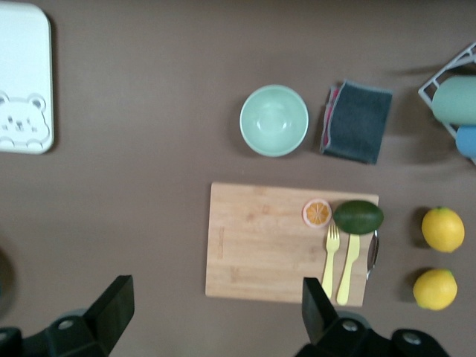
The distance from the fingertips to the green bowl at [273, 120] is 0.42 m.
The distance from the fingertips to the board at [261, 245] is 0.42 m.
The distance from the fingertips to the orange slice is 0.43 m.
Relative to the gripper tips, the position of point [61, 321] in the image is lower.
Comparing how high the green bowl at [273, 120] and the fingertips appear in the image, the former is higher.
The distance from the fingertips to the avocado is 0.41 m.
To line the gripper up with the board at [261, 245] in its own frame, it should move 0.06 m right and 0.12 m down.
